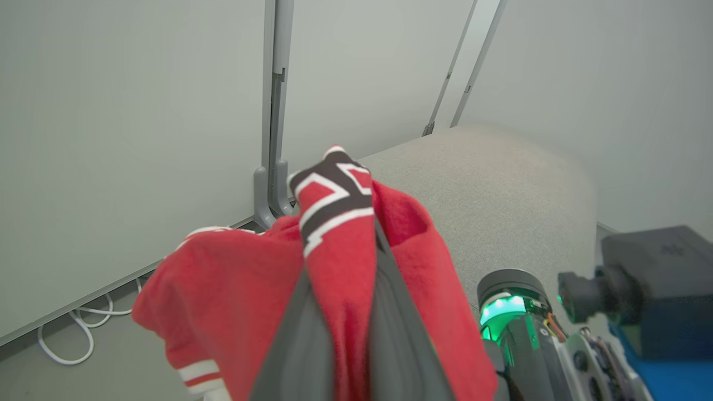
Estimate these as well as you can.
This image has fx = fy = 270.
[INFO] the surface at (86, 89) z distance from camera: 40 centimeters
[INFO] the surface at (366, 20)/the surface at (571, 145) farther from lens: the surface at (571, 145)
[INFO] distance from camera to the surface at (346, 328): 6 centimeters
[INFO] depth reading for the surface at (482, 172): 68 centimeters
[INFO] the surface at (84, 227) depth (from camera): 48 centimeters
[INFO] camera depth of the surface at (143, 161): 51 centimeters
